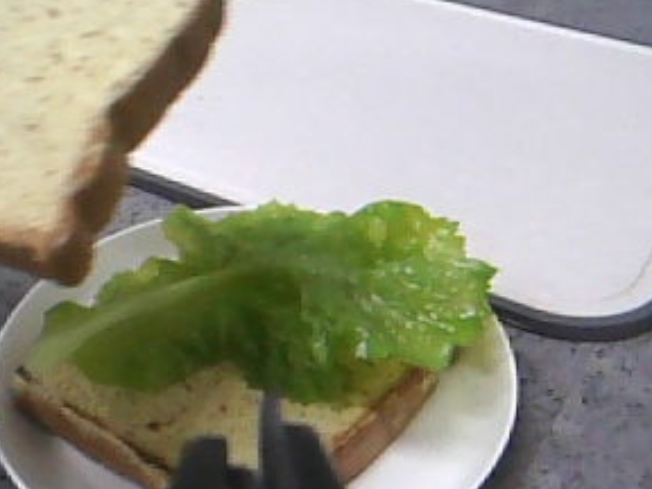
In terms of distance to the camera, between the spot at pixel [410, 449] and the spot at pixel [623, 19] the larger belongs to the spot at pixel [623, 19].
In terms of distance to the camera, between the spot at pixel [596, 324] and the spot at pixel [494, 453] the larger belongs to the spot at pixel [596, 324].
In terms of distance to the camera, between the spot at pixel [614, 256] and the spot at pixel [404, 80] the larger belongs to the spot at pixel [404, 80].
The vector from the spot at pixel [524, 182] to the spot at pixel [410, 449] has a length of 17.5 centimeters.
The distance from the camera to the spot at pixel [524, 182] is 51.4 centimeters.
